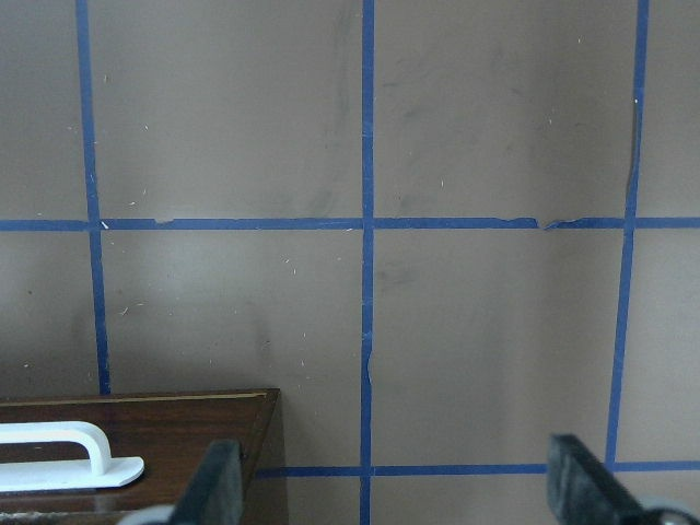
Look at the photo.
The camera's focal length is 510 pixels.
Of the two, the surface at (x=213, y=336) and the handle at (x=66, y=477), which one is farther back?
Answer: the surface at (x=213, y=336)
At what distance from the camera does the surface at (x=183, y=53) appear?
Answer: 430 mm
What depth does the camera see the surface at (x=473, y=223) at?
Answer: 455 mm
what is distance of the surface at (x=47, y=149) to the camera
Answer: 439 mm
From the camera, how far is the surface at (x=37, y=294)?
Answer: 457 mm
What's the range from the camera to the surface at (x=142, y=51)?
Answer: 429 mm
